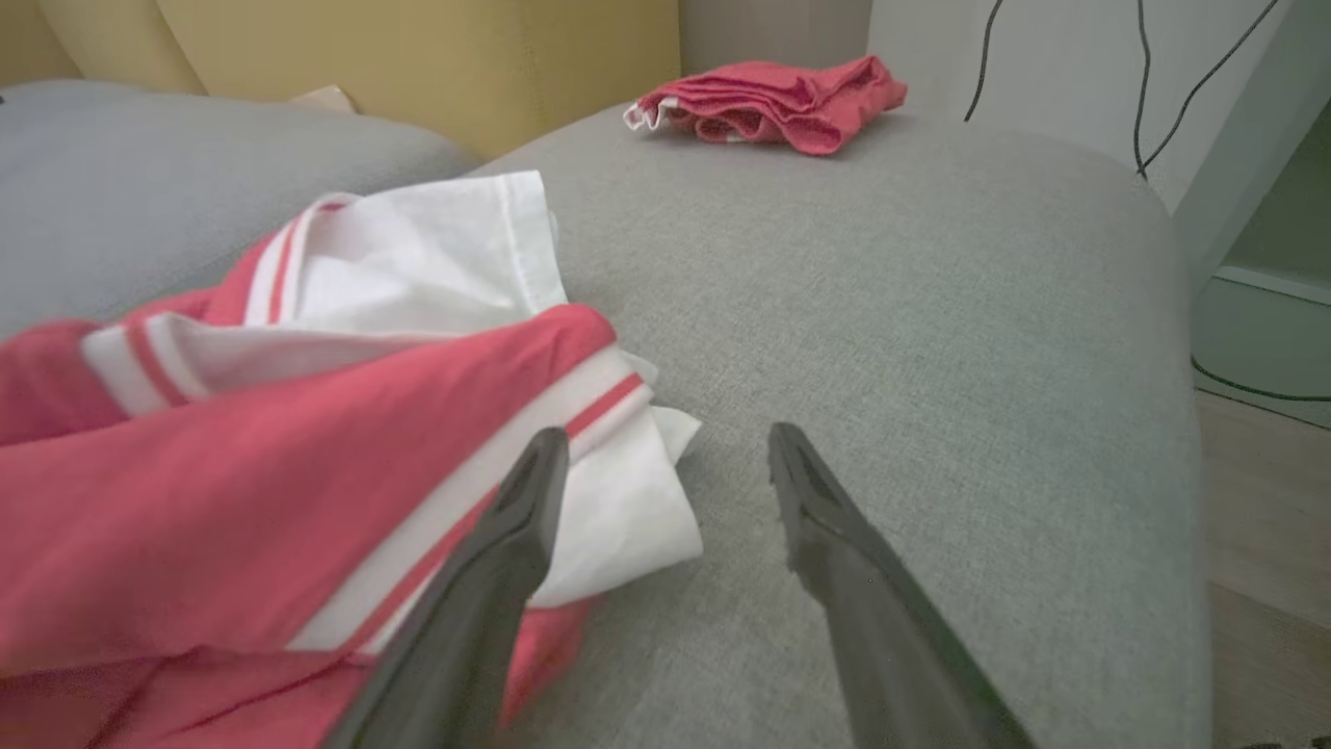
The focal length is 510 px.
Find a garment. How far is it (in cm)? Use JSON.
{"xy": [261, 450], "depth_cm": 9.1}
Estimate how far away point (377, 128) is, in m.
0.607
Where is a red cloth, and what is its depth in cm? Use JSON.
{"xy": [764, 102], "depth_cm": 33.4}
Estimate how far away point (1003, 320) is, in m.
0.222
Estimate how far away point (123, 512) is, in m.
0.082
